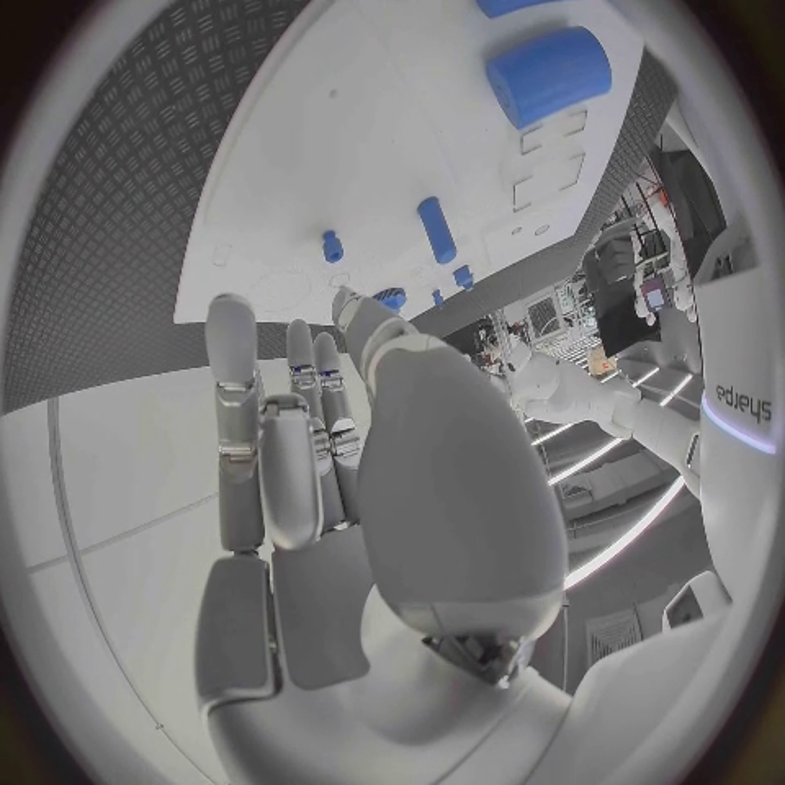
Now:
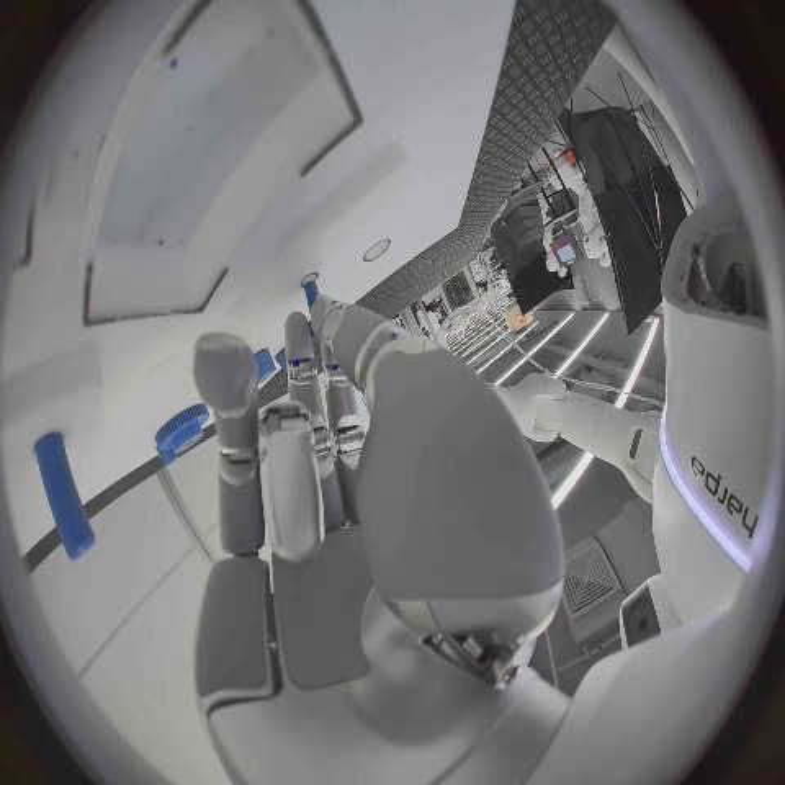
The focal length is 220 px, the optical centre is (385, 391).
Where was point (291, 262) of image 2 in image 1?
[520, 216]
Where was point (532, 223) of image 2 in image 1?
[624, 259]
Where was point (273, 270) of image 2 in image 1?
[515, 215]
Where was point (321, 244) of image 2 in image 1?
[531, 214]
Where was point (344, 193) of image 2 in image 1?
[550, 197]
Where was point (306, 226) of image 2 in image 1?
[536, 203]
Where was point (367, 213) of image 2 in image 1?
[549, 208]
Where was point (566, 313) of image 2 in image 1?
[650, 366]
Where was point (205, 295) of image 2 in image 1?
[518, 205]
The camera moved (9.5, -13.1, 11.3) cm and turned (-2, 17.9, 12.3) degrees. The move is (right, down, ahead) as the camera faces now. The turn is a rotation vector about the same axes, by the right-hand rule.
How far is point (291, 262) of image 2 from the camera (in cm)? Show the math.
Match in image 1: (520, 216)
Lens distortion: too large to triangulate
Estimated depth: about 9.4 cm
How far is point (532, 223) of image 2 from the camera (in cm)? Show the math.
Match in image 1: (624, 259)
Lens distortion: too large to triangulate
Estimated depth: about 139.9 cm
